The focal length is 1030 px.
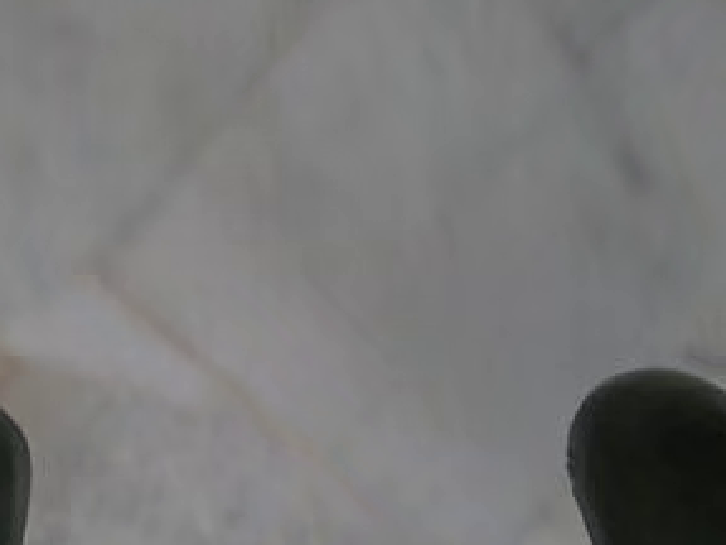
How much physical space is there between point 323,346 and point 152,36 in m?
0.231

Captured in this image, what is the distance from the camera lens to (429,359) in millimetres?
653

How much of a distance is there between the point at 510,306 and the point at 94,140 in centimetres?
28.7

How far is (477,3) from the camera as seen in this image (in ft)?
2.246

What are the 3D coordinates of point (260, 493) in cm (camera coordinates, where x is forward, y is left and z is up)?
(63.8, 6.5, -14.0)

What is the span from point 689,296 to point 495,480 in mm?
165

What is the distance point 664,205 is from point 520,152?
9.4 cm

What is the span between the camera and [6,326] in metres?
0.649

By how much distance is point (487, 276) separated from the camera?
2.170 feet

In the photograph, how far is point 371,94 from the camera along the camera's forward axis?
67.5 centimetres

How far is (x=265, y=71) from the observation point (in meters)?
0.675

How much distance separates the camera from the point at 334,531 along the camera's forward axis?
63.7cm

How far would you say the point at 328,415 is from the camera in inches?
25.45

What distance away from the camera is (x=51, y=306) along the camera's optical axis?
0.651m

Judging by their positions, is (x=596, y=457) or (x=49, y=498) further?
(x=49, y=498)

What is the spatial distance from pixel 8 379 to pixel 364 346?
23.1cm

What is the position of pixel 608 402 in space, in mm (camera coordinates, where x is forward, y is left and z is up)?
(108, -25, -14)

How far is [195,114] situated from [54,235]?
0.121 m

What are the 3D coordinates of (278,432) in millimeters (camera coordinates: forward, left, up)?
(644, 54, -102)
